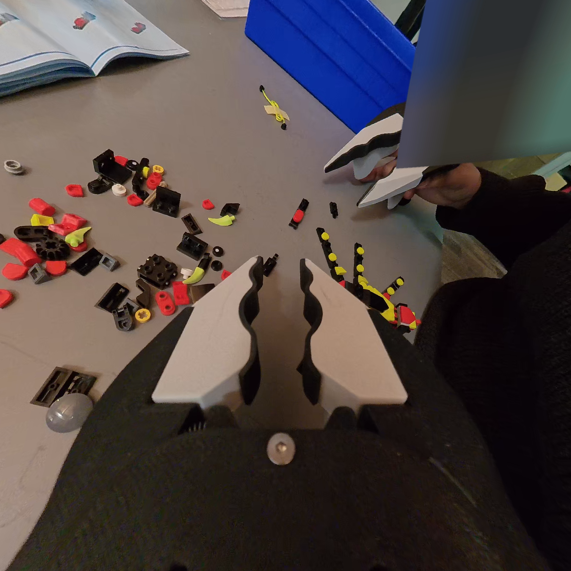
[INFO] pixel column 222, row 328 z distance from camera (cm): 8.5
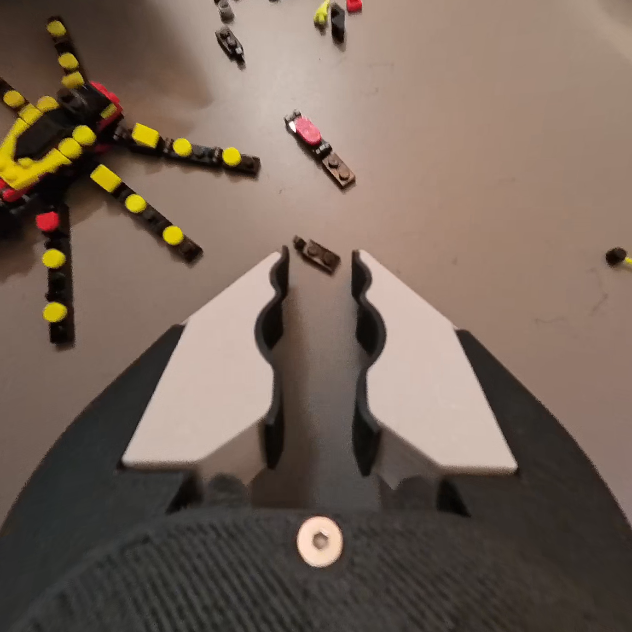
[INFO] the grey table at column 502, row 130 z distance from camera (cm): 17.3
